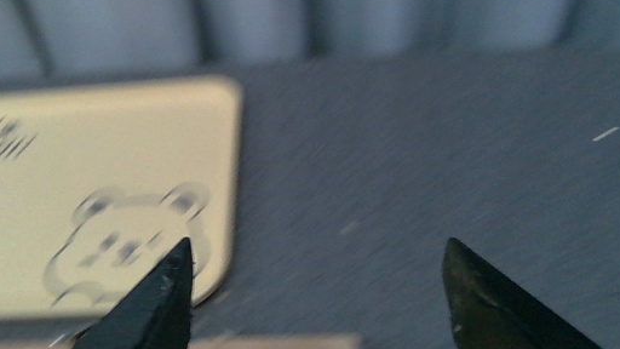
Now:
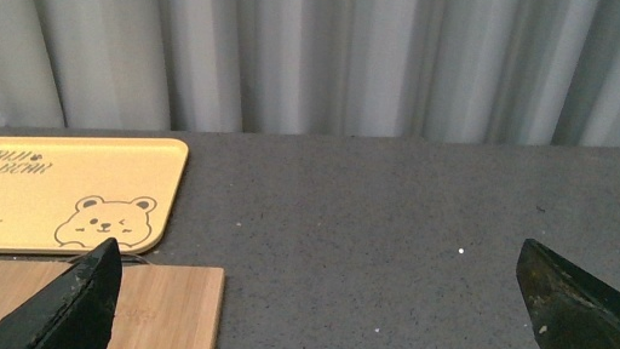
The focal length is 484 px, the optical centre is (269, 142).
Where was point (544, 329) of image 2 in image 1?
on the gripper
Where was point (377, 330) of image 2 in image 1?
out of view
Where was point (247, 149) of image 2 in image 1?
[328, 83]
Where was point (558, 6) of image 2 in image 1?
out of view
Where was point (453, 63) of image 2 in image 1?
out of view
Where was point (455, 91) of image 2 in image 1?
out of view
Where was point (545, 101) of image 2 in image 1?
out of view
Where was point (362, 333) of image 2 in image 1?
out of view
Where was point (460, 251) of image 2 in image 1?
out of view
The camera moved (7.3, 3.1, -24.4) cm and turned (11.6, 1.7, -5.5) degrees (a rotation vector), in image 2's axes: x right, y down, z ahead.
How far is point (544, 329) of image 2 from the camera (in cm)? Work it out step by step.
Same point in image 1: it moves with the camera, so can't triangulate
Depth by eye ≈ 9.1 cm
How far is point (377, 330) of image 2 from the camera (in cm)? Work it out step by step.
Same point in image 1: out of view, so can't triangulate
Depth by eye ≈ 41.9 cm
